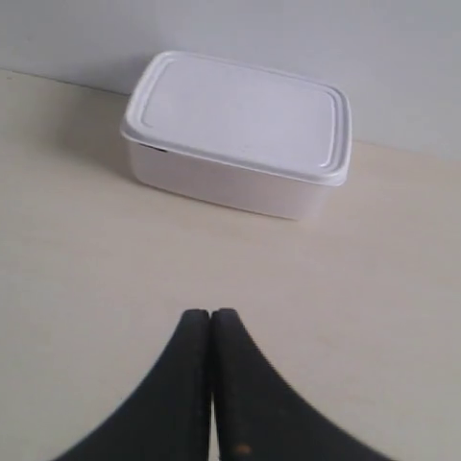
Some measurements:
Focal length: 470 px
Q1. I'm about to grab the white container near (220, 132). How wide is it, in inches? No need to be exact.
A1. 8 inches

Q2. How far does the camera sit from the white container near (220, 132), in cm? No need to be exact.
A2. 40 centimeters

